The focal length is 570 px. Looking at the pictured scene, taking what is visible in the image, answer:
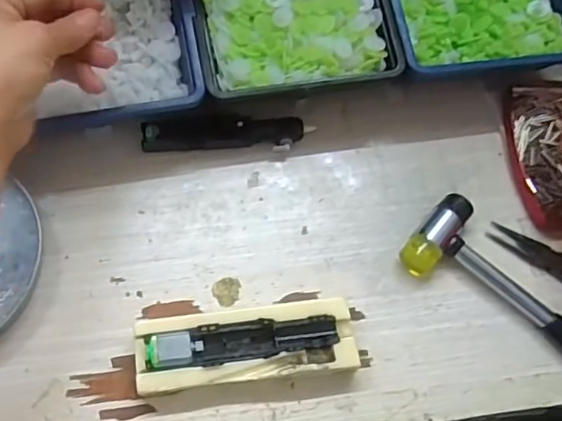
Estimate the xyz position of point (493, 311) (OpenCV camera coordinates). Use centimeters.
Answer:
(14.4, 6.9, 41.1)

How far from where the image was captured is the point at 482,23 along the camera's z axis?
0.465 metres

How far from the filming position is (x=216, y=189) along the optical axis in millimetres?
422

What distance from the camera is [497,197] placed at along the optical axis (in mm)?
448

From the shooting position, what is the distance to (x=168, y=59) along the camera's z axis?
40.6cm

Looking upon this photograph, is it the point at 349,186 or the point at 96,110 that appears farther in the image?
the point at 349,186

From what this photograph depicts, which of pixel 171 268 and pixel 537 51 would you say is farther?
pixel 537 51

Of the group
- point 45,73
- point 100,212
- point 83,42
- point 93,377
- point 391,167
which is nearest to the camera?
point 45,73

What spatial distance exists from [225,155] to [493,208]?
0.204 meters

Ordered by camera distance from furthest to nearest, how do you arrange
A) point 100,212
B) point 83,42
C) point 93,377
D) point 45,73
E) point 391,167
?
point 391,167 → point 100,212 → point 93,377 → point 83,42 → point 45,73

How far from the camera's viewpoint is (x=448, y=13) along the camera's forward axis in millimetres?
462

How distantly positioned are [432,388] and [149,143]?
0.258 metres

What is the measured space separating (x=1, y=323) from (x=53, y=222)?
0.076m

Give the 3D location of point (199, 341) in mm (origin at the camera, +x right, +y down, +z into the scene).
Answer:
(-51, 82, 356)

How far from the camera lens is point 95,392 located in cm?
35.8

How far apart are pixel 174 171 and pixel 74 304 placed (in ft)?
0.395

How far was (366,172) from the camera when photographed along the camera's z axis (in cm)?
44.1

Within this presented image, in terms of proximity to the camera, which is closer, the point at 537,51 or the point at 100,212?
the point at 100,212

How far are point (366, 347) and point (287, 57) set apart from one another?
0.212 m

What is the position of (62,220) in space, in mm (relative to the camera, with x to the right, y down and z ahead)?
(-156, 7, 398)

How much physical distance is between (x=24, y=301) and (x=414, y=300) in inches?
10.53

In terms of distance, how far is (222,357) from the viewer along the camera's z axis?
35.6 cm

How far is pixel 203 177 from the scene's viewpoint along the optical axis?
425 millimetres
